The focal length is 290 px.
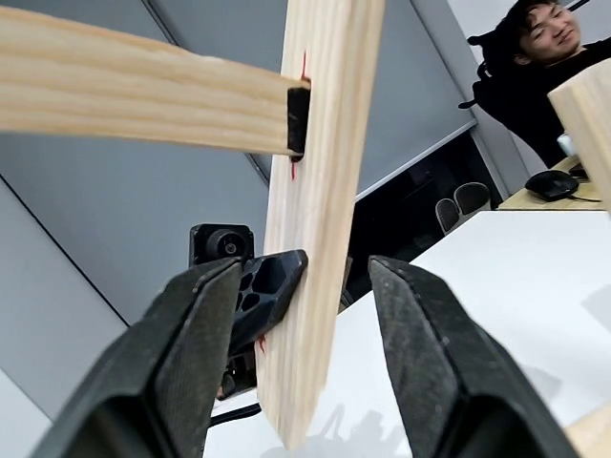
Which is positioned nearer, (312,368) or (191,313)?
(191,313)

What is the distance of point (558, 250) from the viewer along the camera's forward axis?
0.39 m

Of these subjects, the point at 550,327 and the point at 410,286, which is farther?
the point at 550,327

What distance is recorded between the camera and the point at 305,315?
0.342 ft

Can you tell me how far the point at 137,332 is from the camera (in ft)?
0.20

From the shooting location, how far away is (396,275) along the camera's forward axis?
78mm

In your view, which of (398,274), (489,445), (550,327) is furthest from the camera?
(550,327)

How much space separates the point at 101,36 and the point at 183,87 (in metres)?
0.03

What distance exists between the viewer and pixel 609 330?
0.26m

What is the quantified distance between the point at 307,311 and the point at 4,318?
1.25 meters

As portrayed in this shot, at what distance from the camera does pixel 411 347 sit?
69 mm

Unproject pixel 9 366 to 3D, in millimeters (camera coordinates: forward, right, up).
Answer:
(835, -875, -358)

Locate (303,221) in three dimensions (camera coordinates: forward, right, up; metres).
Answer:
(0.105, -0.001, 0.009)

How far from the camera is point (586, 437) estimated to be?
0.619ft

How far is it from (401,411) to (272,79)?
108 millimetres

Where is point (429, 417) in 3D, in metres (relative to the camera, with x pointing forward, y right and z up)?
(0.062, 0.026, -0.037)

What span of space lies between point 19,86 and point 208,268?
0.07 metres

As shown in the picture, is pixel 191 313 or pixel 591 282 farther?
pixel 591 282

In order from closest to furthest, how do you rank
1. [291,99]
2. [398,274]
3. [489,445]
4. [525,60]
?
[489,445] < [398,274] < [291,99] < [525,60]

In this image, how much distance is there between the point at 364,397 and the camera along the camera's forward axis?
36.8 centimetres

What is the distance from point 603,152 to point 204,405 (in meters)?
0.25

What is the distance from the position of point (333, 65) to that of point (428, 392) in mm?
92

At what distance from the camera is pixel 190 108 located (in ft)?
0.29
